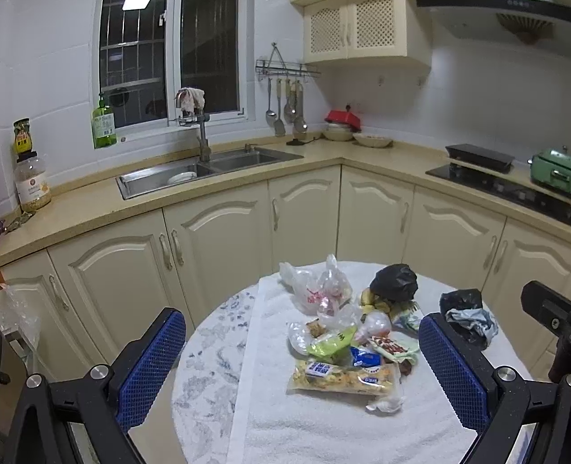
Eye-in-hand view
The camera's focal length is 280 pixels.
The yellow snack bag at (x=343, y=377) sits 315 millimetres from the camera.
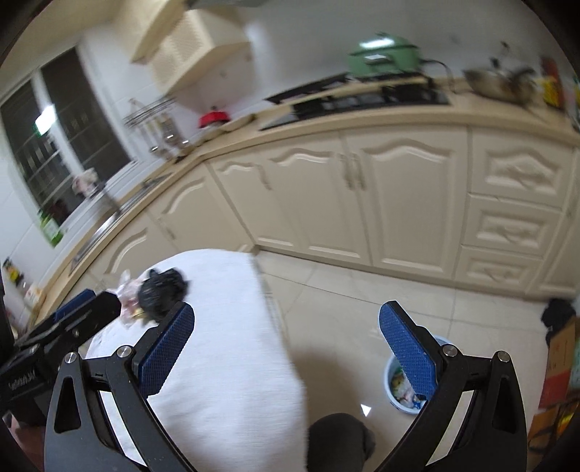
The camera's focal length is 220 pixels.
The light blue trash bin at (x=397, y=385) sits 543 millimetres from the camera.
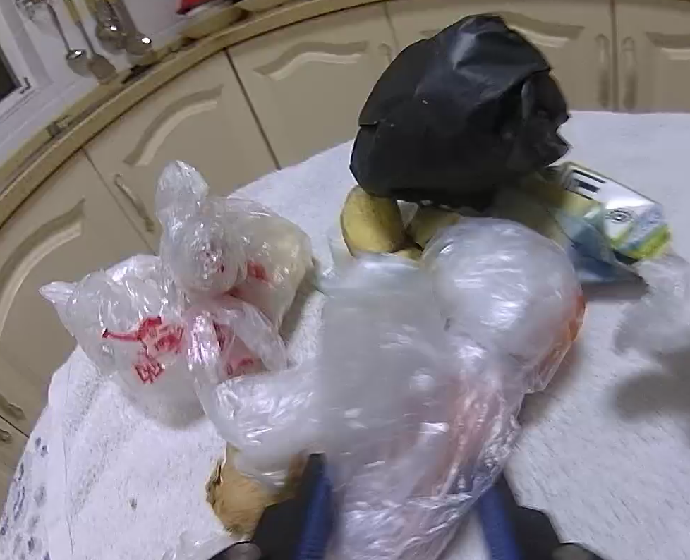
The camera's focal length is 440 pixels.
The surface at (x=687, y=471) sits 94 millimetres from the camera.
